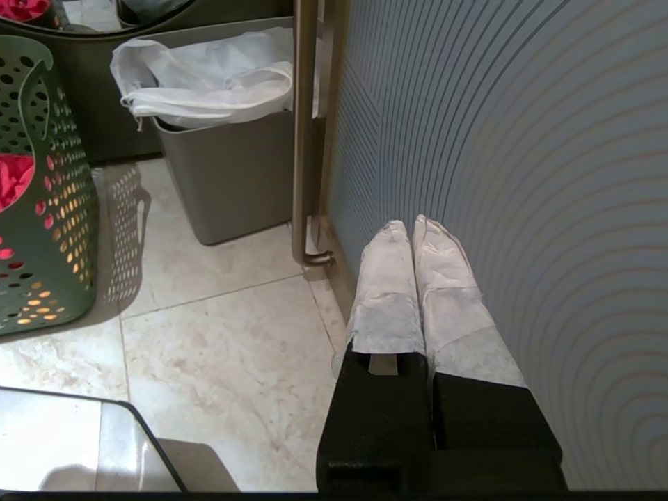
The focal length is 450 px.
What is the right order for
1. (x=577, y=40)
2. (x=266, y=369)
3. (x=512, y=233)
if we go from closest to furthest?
1. (x=577, y=40)
2. (x=512, y=233)
3. (x=266, y=369)

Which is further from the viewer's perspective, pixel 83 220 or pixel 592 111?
pixel 83 220

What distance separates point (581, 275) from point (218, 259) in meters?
0.734

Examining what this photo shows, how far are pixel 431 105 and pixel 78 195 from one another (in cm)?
62.9

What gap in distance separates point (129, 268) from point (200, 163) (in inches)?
11.02

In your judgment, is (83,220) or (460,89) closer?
(460,89)

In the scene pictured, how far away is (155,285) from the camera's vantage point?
2.810ft

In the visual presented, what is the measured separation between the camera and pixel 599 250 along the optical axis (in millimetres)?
255

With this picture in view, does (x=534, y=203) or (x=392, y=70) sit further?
(x=392, y=70)

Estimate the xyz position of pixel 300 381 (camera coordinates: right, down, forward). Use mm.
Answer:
(-56, 222, 768)

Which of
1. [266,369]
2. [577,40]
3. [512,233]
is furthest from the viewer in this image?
[266,369]

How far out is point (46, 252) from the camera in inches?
25.35

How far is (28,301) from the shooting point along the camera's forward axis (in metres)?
0.696

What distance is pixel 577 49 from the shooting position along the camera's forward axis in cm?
23.7

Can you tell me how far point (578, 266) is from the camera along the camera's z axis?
27.3cm

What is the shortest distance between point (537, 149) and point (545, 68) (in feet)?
0.162

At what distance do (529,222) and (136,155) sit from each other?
922 millimetres

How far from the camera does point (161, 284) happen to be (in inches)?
33.84

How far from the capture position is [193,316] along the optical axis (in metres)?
0.826

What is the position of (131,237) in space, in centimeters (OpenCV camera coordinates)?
(-39.4, -2.5, 91.4)

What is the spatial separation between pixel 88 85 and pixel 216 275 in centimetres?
41.4

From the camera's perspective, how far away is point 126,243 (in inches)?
35.59

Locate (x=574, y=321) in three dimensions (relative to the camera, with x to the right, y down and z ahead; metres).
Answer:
(0.161, 0.048, 0.286)
